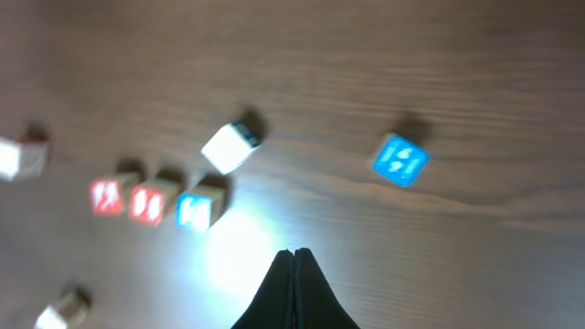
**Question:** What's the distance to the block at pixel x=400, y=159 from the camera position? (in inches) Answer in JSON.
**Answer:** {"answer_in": 8.6}

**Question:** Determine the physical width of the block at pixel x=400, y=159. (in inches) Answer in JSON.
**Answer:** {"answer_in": 1.3}

